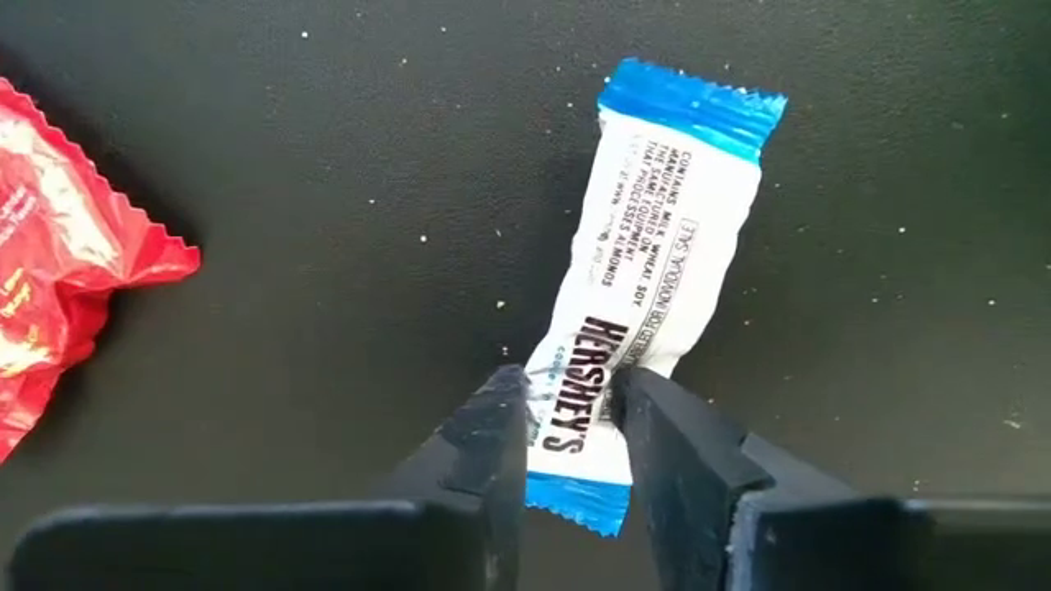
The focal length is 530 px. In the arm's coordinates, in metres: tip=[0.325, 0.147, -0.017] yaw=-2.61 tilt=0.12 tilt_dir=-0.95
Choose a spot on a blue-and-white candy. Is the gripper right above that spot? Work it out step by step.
Blue-and-white candy: pixel (657, 265)
Where the gripper would land: (588, 388)
Offset right in the image ≈ 0.010 m
Offset up in the image ≈ 0.028 m
Image right, in the arm's axes = (cos(yaw), sin(yaw)) = (cos(-2.61), sin(-2.61)) = (-0.862, -0.507)
Image up, in the arm's axes = (-sin(yaw), cos(yaw)) = (0.507, -0.862)
Move = offset right × image right + offset up × image up = 0.010 × (-0.862, -0.507) + 0.028 × (0.507, -0.862) = (0.006, -0.029) m
Goal = tip + move = (0.325, 0.147) + (0.006, -0.029) = (0.331, 0.118) m
Distance to move = √(0.006² + (-0.029)²) = 0.030 m
Lined up (within 0.02 m)? 0.030 ≥ 0.02, so no
